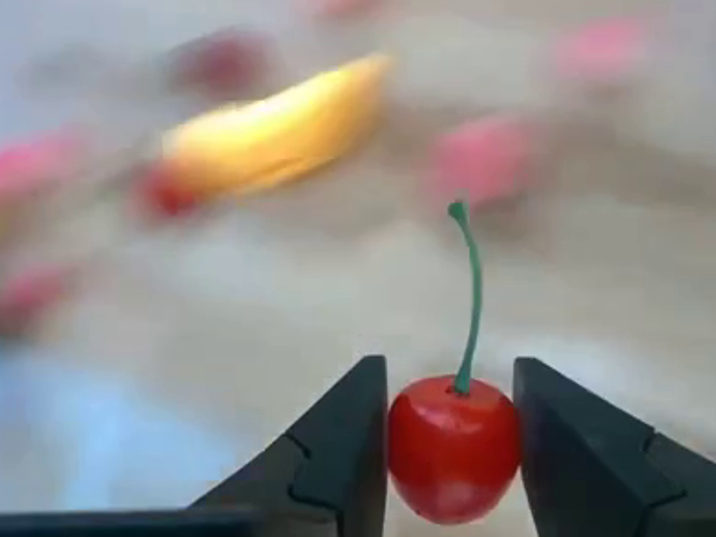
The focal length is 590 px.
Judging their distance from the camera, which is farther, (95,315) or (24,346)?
(24,346)

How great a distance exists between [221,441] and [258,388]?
0.120 feet

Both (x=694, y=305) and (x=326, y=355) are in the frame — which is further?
(x=326, y=355)

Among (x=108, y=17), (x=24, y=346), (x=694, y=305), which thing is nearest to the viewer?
(x=694, y=305)

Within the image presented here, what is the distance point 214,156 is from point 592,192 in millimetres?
168

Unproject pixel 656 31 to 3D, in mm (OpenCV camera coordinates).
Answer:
(114, -91, 220)

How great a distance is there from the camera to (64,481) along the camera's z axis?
1.177 feet

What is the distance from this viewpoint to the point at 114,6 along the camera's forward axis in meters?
0.340

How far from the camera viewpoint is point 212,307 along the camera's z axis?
0.312m

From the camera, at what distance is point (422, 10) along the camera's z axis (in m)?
0.262

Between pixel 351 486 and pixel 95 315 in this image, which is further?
pixel 95 315

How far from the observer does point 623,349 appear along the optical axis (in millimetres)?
226

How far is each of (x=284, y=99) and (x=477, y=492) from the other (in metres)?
0.204

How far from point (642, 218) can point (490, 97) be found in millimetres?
79

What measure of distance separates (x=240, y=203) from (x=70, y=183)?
0.389 ft

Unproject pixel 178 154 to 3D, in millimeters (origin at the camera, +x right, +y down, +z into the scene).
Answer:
(-84, -54, 291)

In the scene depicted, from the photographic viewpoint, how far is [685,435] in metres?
0.216

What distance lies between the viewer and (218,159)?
282 millimetres

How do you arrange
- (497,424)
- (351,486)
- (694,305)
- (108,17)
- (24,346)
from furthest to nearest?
(24,346) > (108,17) > (694,305) > (497,424) > (351,486)

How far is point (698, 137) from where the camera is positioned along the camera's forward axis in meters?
0.214

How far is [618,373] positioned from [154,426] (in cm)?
23.9

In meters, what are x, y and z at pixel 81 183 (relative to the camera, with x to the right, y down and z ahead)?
(-0.156, -0.048, 0.352)

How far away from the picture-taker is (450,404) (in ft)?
0.319
